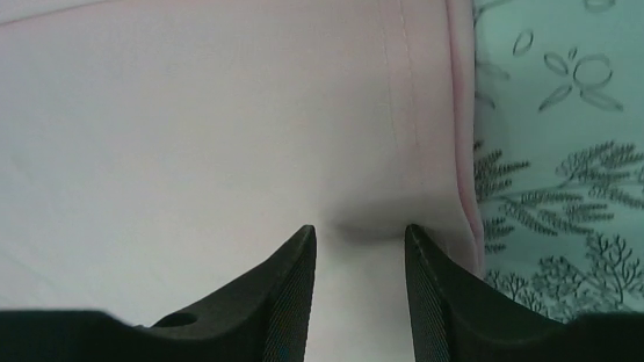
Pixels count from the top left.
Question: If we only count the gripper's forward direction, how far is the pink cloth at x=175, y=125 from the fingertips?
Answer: 4.4 cm

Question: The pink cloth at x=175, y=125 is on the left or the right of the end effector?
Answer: Left

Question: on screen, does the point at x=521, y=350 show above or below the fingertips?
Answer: Below

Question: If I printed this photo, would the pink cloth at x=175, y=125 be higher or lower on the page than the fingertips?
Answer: Higher

